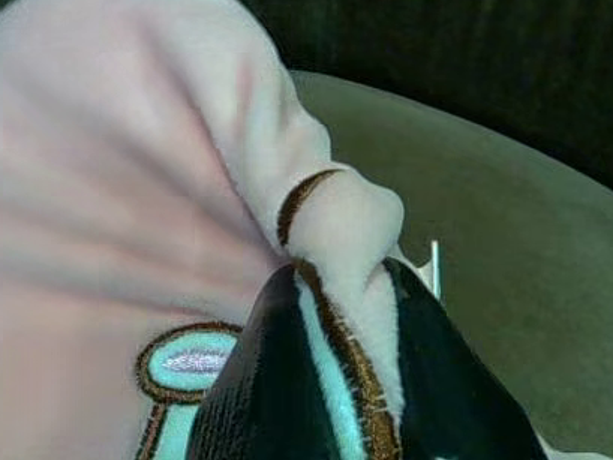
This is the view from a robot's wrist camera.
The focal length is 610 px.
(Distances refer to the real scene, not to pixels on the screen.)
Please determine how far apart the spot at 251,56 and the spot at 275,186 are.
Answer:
The distance is about 3.2 cm.
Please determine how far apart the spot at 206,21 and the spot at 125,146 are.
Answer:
The distance is about 3.1 cm.
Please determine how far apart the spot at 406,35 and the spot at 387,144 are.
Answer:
The distance is about 11.6 cm.
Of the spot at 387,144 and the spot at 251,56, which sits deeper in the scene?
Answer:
I'd go with the spot at 387,144.
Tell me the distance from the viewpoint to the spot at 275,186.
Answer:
That's 10.2 cm.
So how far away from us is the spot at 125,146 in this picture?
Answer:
I'd say 12.5 cm.
